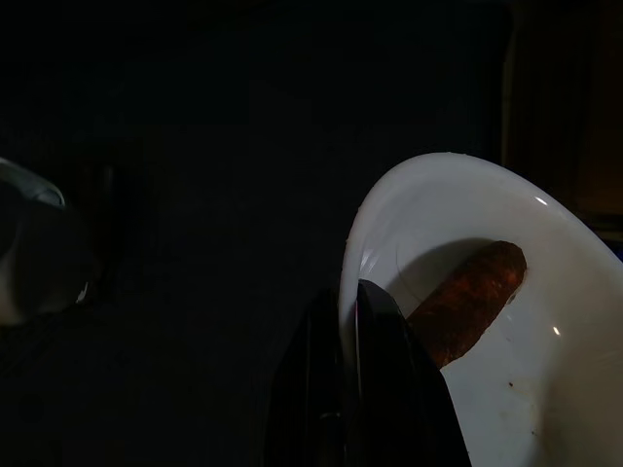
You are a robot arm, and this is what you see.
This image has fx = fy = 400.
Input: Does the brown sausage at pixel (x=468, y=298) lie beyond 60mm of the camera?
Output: Yes.
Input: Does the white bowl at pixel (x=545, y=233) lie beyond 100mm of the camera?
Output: Yes.
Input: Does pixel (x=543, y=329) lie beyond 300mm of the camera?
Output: No.
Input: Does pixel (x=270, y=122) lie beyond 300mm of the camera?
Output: Yes.
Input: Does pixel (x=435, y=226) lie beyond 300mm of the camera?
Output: No.
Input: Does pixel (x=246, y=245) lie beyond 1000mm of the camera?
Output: No.
